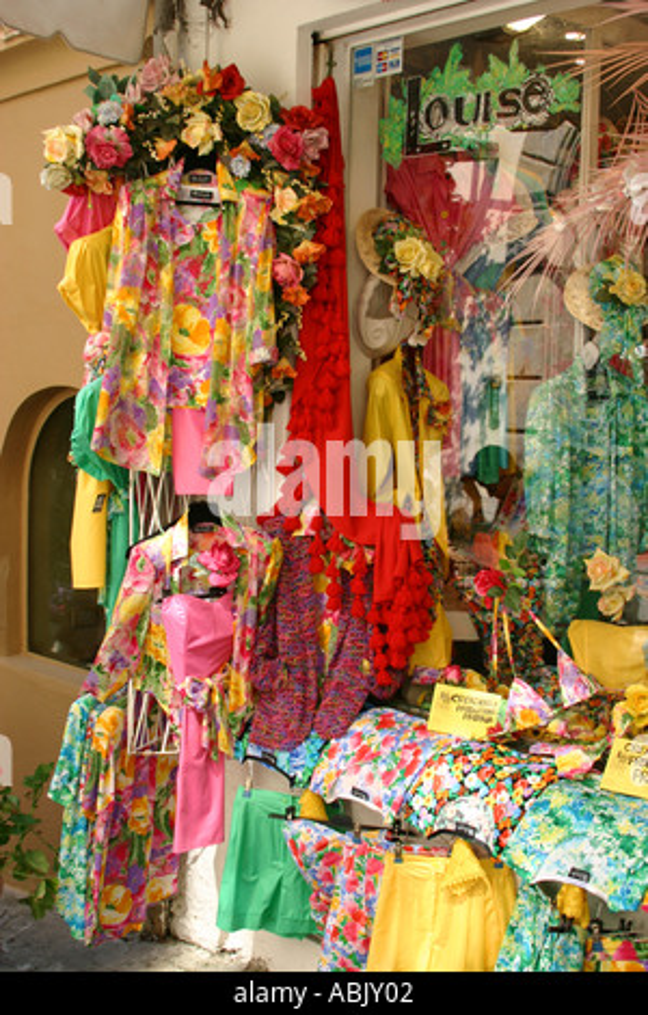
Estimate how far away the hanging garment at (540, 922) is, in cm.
272.7
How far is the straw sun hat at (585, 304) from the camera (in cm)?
323.6
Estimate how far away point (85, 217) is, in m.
3.686
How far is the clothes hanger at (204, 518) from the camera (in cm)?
367.8
